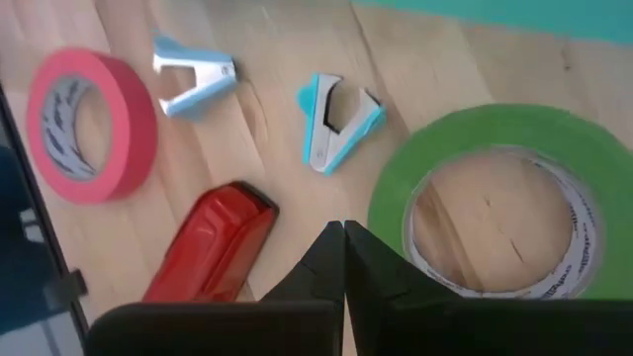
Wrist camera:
> Depth of the green tape roll at (495,198) from the viewer? Tell me briefly.
About 16.8 centimeters.
> How far to the side of the end effector does the green tape roll at (495,198) lie? Tell me briefly.
Roughly 8.5 centimeters to the right.
